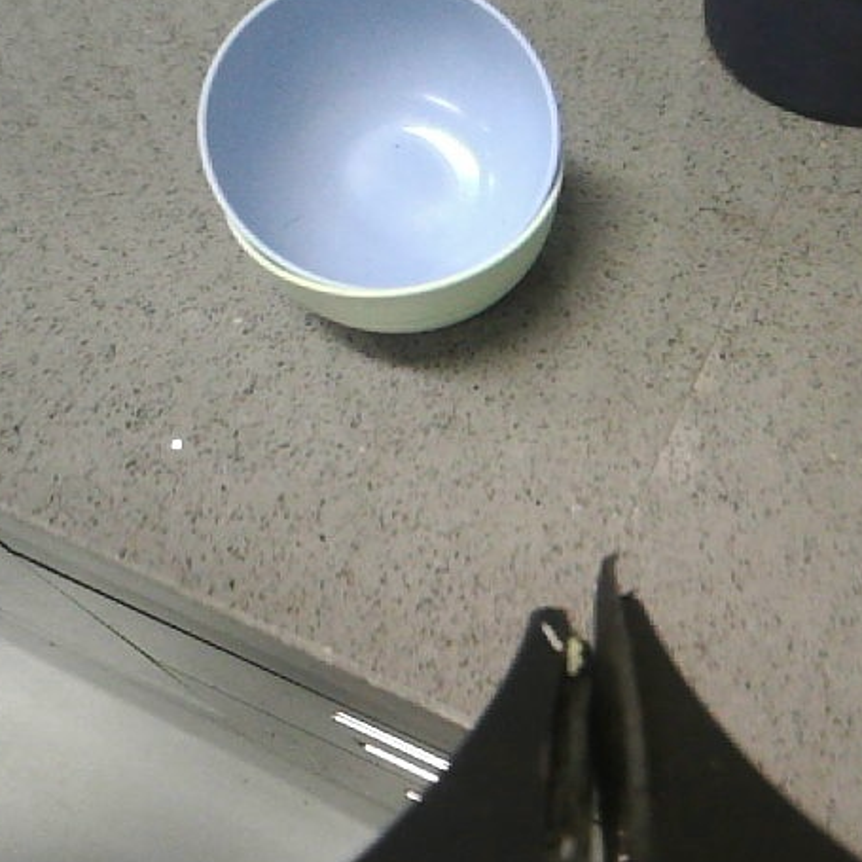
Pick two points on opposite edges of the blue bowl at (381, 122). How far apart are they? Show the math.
Physical span ≈ 13.2 cm
Edge pixels: (199, 140), (559, 140)
Span in the image = 559 - 199 = 360 px
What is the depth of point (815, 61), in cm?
42.8
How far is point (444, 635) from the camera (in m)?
0.324
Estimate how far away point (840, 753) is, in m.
0.300
